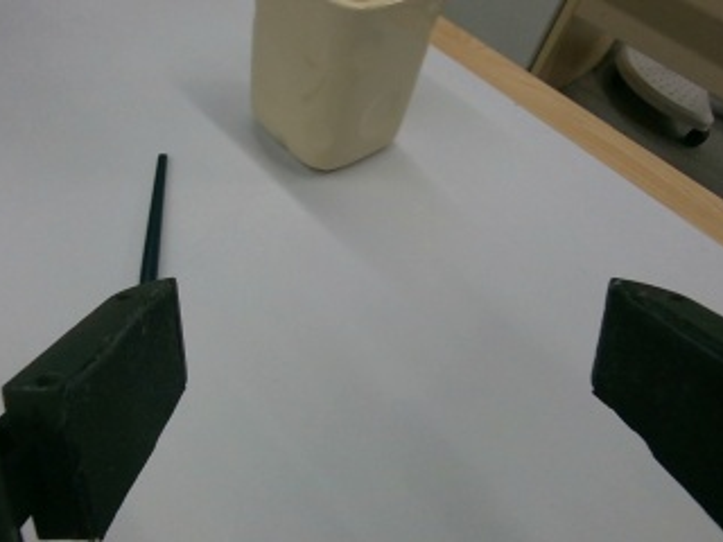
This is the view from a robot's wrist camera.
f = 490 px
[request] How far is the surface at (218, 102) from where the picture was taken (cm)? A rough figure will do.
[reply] 33cm from the camera.
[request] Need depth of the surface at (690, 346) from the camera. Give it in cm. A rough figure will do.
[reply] Around 8cm.
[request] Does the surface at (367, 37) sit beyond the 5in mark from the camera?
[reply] Yes.
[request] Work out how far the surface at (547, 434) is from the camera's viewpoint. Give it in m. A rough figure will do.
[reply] 0.23m from the camera.
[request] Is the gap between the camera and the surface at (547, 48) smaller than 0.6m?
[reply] No.
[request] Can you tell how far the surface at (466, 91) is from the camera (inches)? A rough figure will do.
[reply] I'd estimate 16in.
